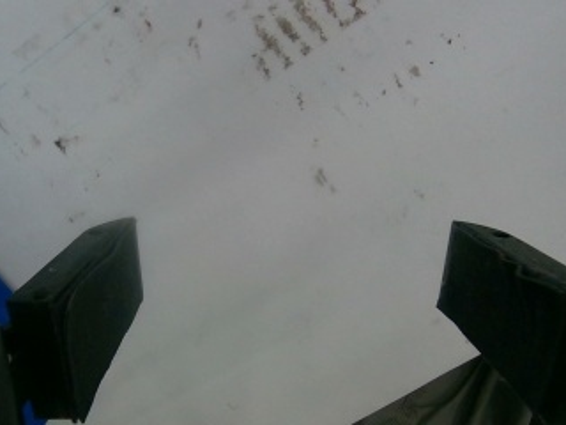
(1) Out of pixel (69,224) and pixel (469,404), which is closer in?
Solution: pixel (69,224)
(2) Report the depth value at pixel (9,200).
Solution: 20 centimeters
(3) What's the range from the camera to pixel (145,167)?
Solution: 21 centimeters
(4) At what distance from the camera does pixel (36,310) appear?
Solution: 6 centimeters
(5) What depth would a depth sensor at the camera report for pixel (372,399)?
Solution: 27 centimeters
